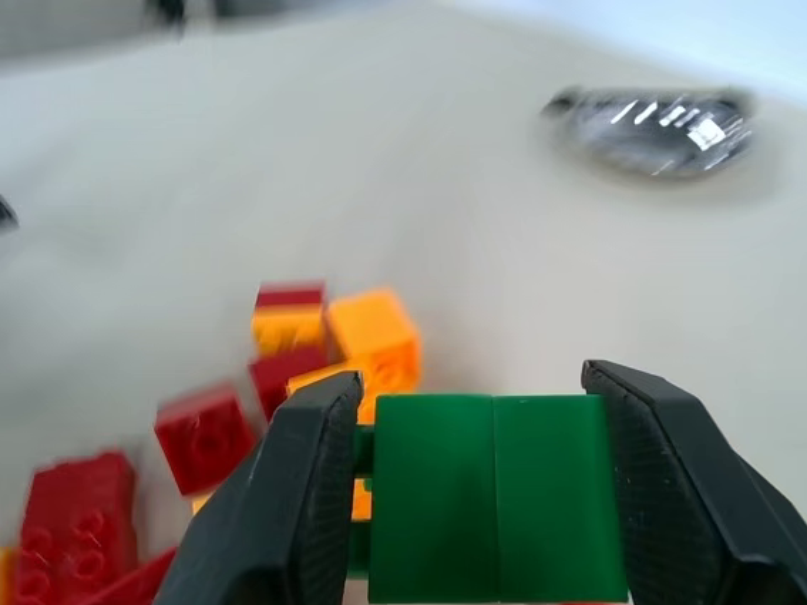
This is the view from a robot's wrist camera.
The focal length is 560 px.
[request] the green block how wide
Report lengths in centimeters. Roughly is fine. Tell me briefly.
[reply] Around 4 centimeters, I'd say.
